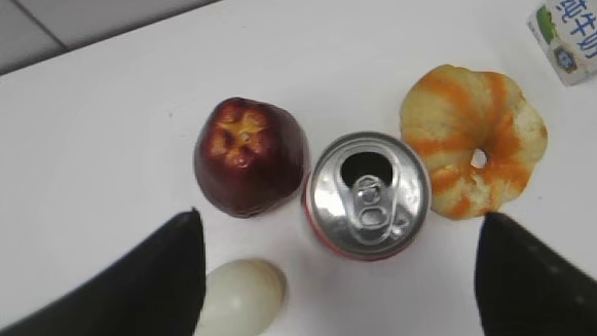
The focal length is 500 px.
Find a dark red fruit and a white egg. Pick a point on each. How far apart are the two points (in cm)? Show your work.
Dark red fruit: at (249, 154), depth ≈ 28.6 cm
White egg: at (241, 301), depth ≈ 29.2 cm
Offset across the image ≈ 8.5 cm
Depth offset = 29.2 − 28.6 = 0.6 cm
Distance = √(offset across the image² + depth offset²) = √(8.5² + 0.6²) = 8.5 cm
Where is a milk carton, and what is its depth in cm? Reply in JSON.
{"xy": [591, 12], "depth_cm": 33.8}
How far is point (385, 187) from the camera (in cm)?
21.2
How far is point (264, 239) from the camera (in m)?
0.345
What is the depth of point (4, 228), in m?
0.327
